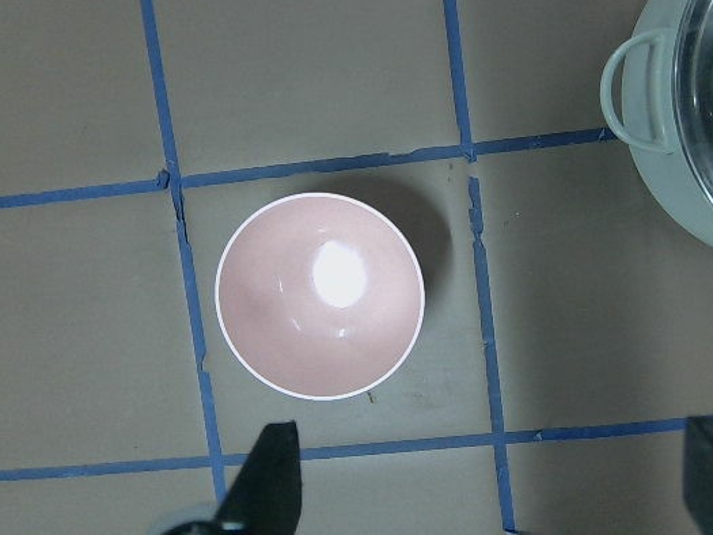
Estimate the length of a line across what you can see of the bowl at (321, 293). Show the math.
Real size ≈ 14.7 cm
Edge pixels: (319, 193), (319, 399)
Size in pixels = 399 − 193 = 206 px
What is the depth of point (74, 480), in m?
0.542
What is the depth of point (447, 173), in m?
0.496
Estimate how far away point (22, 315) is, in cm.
53.0
